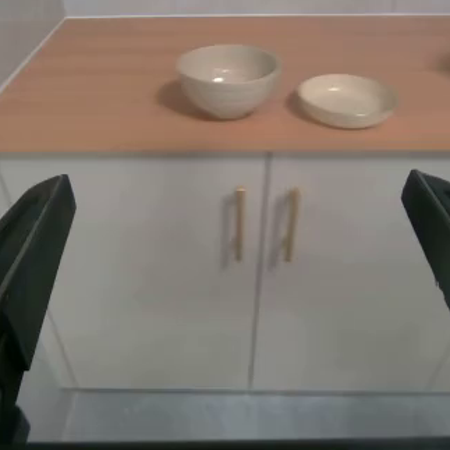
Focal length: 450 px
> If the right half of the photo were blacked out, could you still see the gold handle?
no
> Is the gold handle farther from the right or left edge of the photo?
left
